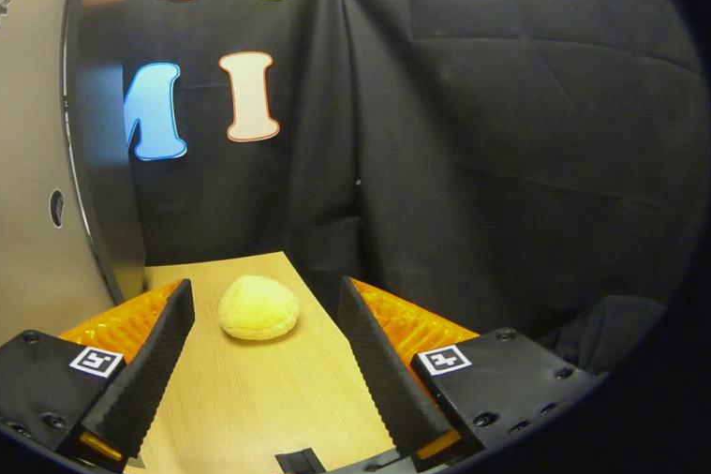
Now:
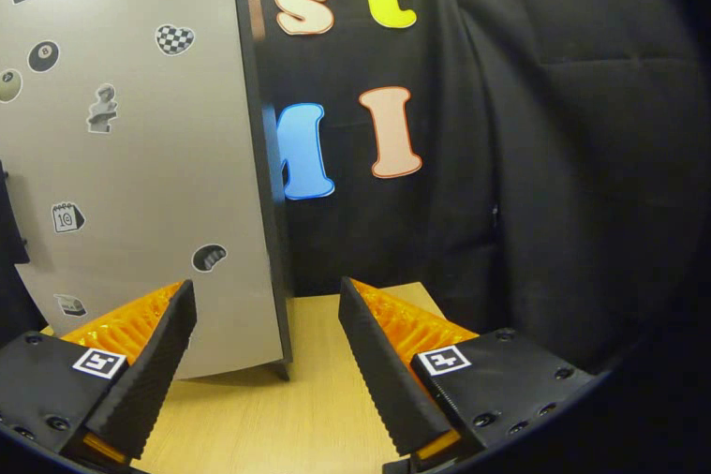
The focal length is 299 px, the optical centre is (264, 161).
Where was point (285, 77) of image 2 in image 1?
[144, 36]
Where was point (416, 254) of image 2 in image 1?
[276, 222]
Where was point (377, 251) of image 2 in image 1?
[232, 217]
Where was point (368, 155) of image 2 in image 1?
[224, 117]
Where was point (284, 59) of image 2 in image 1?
[146, 19]
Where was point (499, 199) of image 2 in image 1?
[362, 167]
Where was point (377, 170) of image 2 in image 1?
[233, 133]
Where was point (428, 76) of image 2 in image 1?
[295, 44]
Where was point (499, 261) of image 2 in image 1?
[366, 230]
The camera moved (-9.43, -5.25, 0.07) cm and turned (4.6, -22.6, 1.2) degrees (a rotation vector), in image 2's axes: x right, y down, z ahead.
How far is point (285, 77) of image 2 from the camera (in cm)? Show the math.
Match in image 1: (144, 36)
Lens distortion: too large to triangulate
Estimated depth ~ 86.5 cm
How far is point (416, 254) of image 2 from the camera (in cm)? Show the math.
Match in image 1: (276, 222)
Lens distortion: too large to triangulate
Estimated depth ~ 87.1 cm
